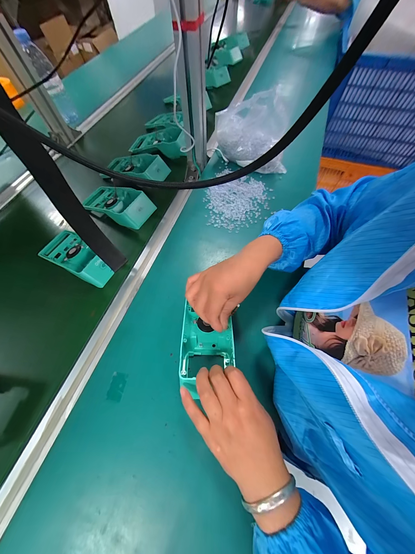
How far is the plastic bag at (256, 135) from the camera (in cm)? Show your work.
Edges: (277, 85), (277, 173)
Actual size ≈ 22.2 cm
Size in the image = 173 - 85 = 88 px
Focal length ≈ 200 px
Distance = focal length * actual size / size in the image = 200 * 22.2 / 88 = 50.5 cm
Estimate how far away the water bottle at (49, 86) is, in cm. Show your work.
Edges: (18, 27), (75, 125)
Actual size ≈ 35.3 cm
Size in the image = sqrt((75 - 18)^2 + (125 - 27)^2) = 113 px
Distance = focal length * actual size / size in the image = 200 * 35.3 / 113 = 62.5 cm
